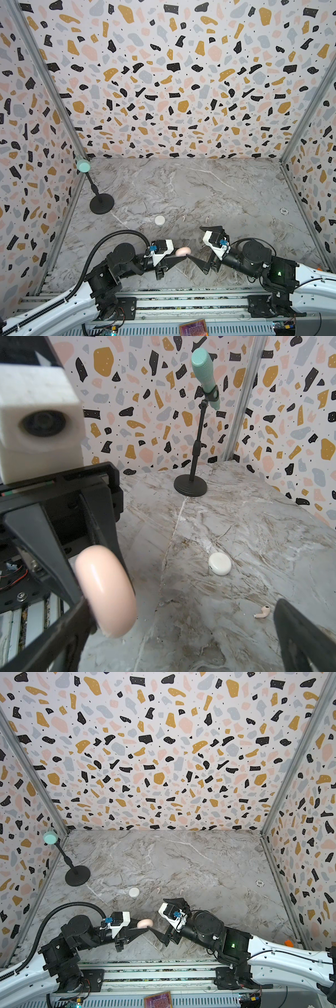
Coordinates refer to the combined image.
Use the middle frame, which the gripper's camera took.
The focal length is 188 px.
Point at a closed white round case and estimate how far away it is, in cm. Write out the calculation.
Pixel: (220, 563)
Opposite edges: (208, 564), (231, 564)
Span in the image = 231 - 208 = 23 px
True span ~ 5.0 cm
Depth = focal length * true span / span in the image = 188 * 5.0 / 23 = 40.9 cm
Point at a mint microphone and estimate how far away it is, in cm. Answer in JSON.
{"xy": [204, 377], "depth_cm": 42.5}
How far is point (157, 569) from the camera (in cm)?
38.9
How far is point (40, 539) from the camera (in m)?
0.111
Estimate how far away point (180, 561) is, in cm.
41.2
